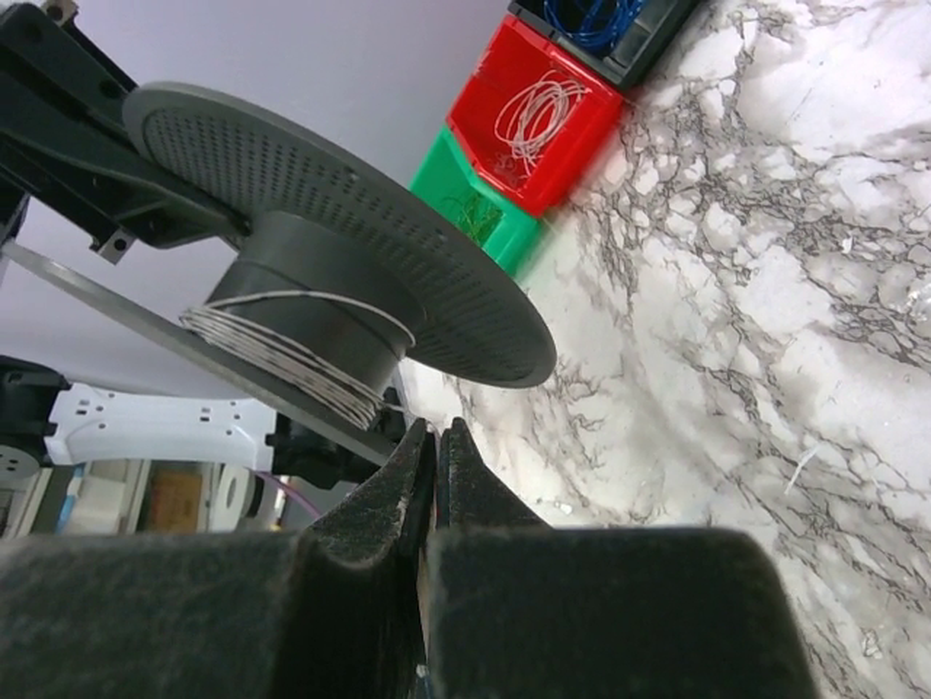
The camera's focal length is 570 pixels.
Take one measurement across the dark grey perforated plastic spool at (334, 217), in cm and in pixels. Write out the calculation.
Physical size: about 17.0 cm
Opposite edges: (159, 84), (545, 377)
Size in pixels = sqrt((545 - 159)^2 + (377 - 84)^2) = 485 px
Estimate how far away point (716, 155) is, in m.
0.390
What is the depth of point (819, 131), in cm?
33.0
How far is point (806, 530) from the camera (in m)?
0.278
